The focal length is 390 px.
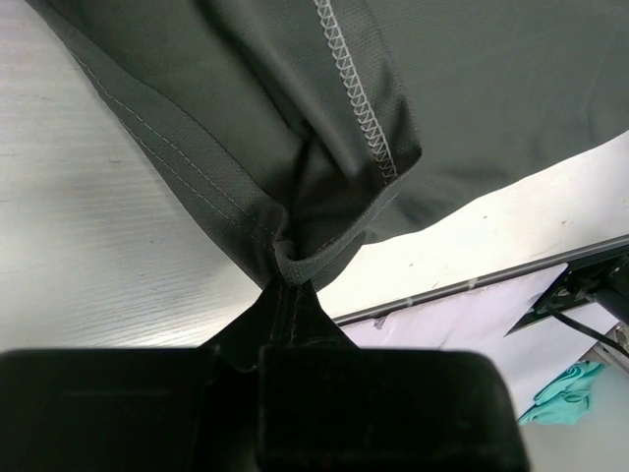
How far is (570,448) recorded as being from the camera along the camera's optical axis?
2.779 ft

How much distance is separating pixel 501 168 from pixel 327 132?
133 mm

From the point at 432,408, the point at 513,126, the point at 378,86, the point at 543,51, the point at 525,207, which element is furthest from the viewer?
the point at 525,207

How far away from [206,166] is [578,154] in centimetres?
25.4

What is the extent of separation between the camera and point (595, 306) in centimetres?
52.8

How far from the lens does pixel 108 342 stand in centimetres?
18.9

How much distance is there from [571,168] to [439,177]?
4.97 inches

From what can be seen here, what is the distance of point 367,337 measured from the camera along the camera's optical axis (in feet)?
0.962

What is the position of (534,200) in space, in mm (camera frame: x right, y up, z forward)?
(163, 28, 275)

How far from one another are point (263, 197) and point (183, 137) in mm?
44

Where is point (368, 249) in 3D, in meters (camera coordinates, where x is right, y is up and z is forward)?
(0.036, -0.006, 0.228)

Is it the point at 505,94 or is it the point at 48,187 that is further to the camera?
the point at 505,94

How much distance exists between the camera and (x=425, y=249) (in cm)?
25.5

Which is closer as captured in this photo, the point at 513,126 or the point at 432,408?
the point at 432,408

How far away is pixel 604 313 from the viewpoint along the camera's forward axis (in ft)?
1.897

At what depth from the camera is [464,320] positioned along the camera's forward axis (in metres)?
0.354

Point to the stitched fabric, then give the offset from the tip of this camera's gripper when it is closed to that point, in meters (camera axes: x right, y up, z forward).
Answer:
[324, 167], offset (0.013, 0.048, 0.021)

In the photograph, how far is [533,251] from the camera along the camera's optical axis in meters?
0.329
